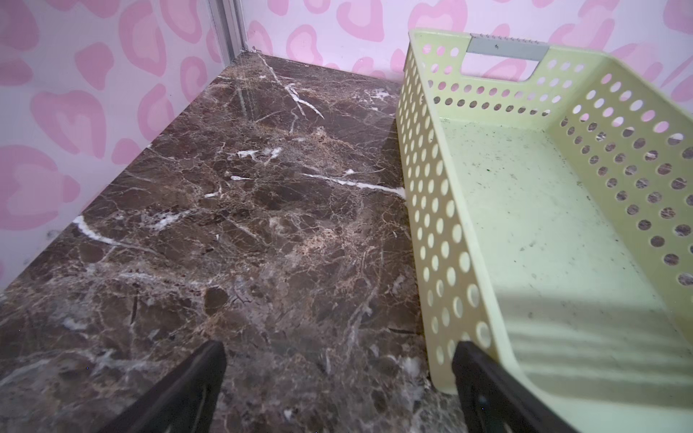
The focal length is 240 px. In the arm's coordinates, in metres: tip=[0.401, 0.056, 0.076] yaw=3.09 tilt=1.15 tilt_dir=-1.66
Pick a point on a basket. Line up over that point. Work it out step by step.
Basket: at (547, 166)
Going straight down, the gripper lands at: (331, 377)
Offset right in the image ≈ 0.234 m
Offset up in the image ≈ 0.185 m
Image right, in the arm's axes = (cos(yaw), sin(yaw)) = (cos(3.09), sin(3.09)) = (-0.999, 0.052)
Image up, in the arm's axes = (-sin(yaw), cos(yaw)) = (-0.052, -0.999)
Move = offset right × image right + offset up × image up = 0.234 × (-0.999, 0.052) + 0.185 × (-0.052, -0.999) = (-0.243, -0.173) m
New position = tip + move = (0.401, 0.056) + (-0.243, -0.173) = (0.158, -0.117) m
Distance to move = √((-0.243)² + (-0.173)²) = 0.298 m
Lined up before the move (within 0.02 m)? 0.298 ≥ 0.02, so no
